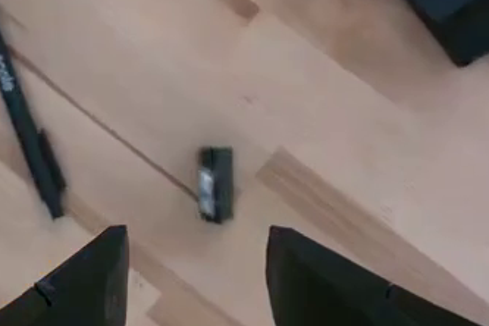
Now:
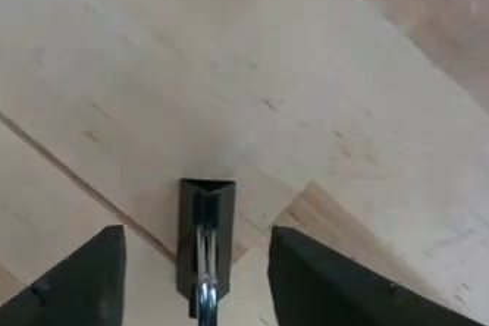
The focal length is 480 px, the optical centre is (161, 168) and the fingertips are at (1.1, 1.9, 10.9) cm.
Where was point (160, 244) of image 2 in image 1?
[188, 190]
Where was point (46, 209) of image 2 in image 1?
[118, 171]
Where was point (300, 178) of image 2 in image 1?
[272, 144]
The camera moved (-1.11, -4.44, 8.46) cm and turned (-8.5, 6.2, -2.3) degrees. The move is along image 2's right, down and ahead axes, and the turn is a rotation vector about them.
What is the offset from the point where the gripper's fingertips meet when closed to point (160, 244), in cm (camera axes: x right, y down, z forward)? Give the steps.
In image 1: (188, 190)
Lens distortion: small
With the camera's turn undone = (188, 190) rotated by (8.5, -6.2, 2.3) degrees = (136, 119)
Disparity in y = 119 - 244 = -125 px
Pixels from centre = 119 - 168 = -49 px
Depth = (focal length * move down - pixels from centre * move ahead) / disparity = (480 * (-4.44) - (-49) * 8.46) / (-125) = (-2131.2 - (-414.54)) / (-125) = -1716.66 / (-125) = 13.7 cm
Right of the camera = (x - centre x) * depth / focal length = (160 - 161) * 13.7 / 480 = 0.0 cm
Down from the camera = (y - centre y) * depth / focal length = (244 - 168) * 13.7 / 480 = 2.2 cm
Offset = (right, down, depth) - fingertips = (0.0, 2.2, 13.7) - (1.1, 1.9, 10.9) = (-1.1, 0.3, 2.8) cm
Between the fingers? no
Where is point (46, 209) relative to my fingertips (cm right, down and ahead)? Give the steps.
In image 1: (118, 171)
Lens distortion: small
With the camera's turn undone = (118, 171) rotated by (8.5, -6.2, 2.3) degrees = (65, 96)
Disparity in y = 96 - 209 = -113 px
Pixels from centre = 96 - 168 = -72 px
Depth = (focal length * move down - pixels from centre * move ahead) / disparity = (480 * (-4.44) - (-72) * 8.46) / (-113) = (-2131.2 - (-609.12)) / (-113) = -1522.08 / (-113) = 13.5 cm
Right of the camera = (x - centre x) * depth / focal length = (46 - 161) * 13.5 / 480 = -3.2 cm
Down from the camera = (y - centre y) * depth / focal length = (209 - 168) * 13.5 / 480 = 1.2 cm
Offset = (right, down, depth) - fingertips = (-3.2, 1.2, 13.5) - (1.1, 1.9, 10.9) = (-4.3, -0.7, 2.6) cm
Between the fingers? no
